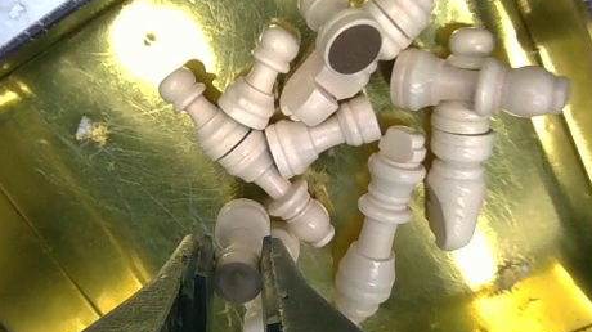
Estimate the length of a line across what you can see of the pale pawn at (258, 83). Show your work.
Actual size: about 2.8 cm
Edges: (238, 120), (287, 31)
Apparent size = sqrt((287 - 238)^2 + (120 - 31)^2) = 102 px
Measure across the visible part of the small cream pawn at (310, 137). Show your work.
Actual size: about 3.1 cm
Edges: (271, 155), (373, 111)
Apparent size = sqrt((373 - 271)^2 + (155 - 111)^2) = 111 px
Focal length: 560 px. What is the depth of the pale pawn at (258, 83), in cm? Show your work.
Distance = focal length * actual size / apparent size = 560 * 2.8 / 102 = 15.4 cm
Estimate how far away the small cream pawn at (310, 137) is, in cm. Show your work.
Distance = focal length * actual size / apparent size = 560 * 3.1 / 111 = 15.6 cm
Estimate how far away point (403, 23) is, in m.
0.143
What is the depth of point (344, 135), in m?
0.161
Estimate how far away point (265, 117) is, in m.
0.159
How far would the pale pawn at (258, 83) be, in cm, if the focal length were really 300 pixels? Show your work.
Distance = focal length * actual size / apparent size = 300 * 2.8 / 102 = 8.2 cm
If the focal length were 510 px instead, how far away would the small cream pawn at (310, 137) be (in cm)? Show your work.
Distance = focal length * actual size / apparent size = 510 * 3.1 / 111 = 14.2 cm
